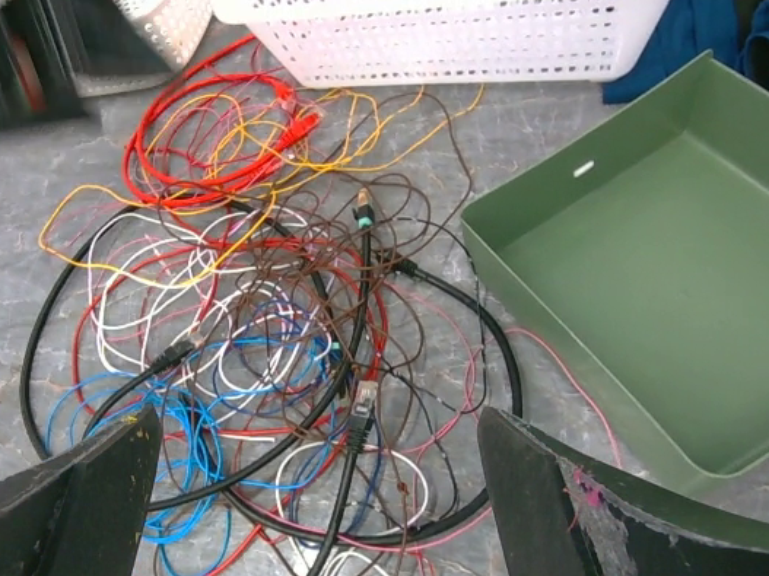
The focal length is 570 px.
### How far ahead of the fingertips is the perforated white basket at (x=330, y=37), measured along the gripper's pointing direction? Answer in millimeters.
about 384 mm

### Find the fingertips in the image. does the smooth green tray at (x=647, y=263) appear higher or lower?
higher

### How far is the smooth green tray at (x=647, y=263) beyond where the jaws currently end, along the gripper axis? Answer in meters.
about 0.192 m

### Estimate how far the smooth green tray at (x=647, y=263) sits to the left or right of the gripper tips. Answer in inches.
8.2 in right

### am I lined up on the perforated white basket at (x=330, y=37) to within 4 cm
no

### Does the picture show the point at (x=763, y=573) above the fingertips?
no

